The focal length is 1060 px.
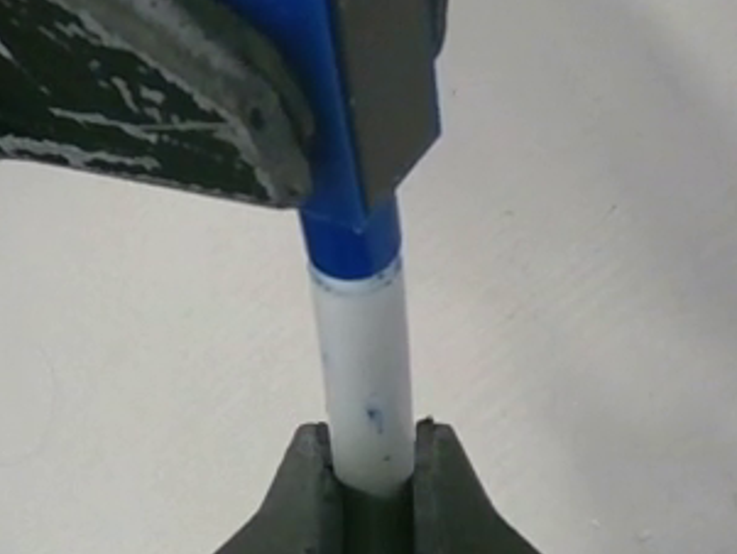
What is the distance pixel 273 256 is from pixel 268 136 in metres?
0.236

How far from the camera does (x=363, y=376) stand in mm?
106

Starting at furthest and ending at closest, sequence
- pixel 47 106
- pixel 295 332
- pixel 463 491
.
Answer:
pixel 295 332
pixel 463 491
pixel 47 106

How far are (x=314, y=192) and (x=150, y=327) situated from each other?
25.0 cm

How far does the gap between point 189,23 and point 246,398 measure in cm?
24.3

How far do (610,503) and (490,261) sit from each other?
6.9 cm

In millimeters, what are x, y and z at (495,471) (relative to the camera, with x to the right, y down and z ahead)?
(33, 50, 268)

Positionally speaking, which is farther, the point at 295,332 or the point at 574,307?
the point at 295,332

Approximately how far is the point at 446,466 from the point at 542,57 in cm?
18.3

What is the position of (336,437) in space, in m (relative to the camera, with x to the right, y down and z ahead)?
(-0.003, 0.017, 0.112)

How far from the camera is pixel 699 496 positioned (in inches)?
9.64

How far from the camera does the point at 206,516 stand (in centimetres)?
30.6

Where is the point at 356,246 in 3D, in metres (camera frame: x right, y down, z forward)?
(-0.001, -0.003, 0.095)

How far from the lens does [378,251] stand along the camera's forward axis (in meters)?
0.097

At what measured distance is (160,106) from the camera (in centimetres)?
7.2

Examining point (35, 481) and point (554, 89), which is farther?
point (35, 481)

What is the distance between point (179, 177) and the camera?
0.080 meters

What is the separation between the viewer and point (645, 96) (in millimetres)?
264

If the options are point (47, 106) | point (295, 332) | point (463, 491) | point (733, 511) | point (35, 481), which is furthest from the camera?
point (35, 481)

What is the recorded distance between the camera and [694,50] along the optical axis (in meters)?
0.260

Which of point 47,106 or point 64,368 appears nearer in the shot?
point 47,106

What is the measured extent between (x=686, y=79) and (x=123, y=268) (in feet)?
0.579

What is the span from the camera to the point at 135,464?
32.0 centimetres
